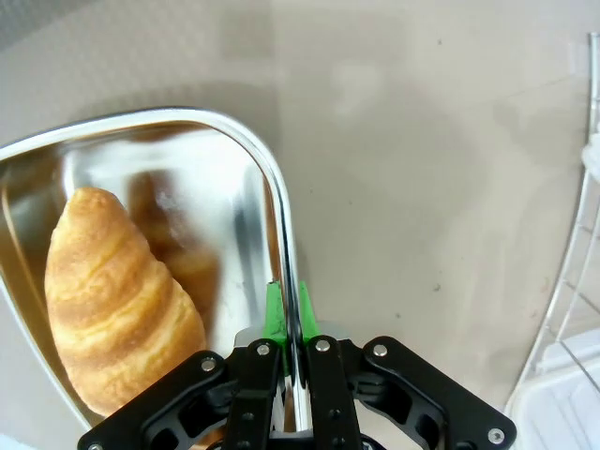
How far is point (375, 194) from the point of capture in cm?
15.6

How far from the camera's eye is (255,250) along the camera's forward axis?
170 millimetres

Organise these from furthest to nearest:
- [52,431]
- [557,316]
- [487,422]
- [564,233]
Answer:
[52,431] > [557,316] > [564,233] > [487,422]

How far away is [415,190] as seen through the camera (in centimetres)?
15.4

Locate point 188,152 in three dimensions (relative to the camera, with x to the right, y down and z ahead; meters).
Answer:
(-0.051, -0.036, 0.148)

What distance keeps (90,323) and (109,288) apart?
0.02 meters

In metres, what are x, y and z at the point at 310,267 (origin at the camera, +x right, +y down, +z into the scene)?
(0.005, 0.018, 0.173)

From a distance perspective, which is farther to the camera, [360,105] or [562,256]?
[562,256]

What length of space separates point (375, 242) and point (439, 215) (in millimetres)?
35

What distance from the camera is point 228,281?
17.7 centimetres

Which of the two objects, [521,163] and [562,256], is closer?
[521,163]

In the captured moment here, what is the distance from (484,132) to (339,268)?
9.9cm

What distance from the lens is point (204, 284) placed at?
0.18 m

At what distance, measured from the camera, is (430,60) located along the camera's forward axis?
0.425ft

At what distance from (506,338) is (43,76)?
0.32 metres

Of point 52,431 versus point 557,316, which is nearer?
point 557,316

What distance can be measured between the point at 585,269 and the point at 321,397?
0.648 ft

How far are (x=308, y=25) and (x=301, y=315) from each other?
11.8 cm

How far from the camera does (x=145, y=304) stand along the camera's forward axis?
134mm

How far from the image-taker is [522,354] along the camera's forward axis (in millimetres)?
199

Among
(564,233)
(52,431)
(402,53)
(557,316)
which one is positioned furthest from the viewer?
(52,431)

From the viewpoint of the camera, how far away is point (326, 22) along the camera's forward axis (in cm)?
12.5

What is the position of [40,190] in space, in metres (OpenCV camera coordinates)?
(-0.146, -0.023, 0.152)
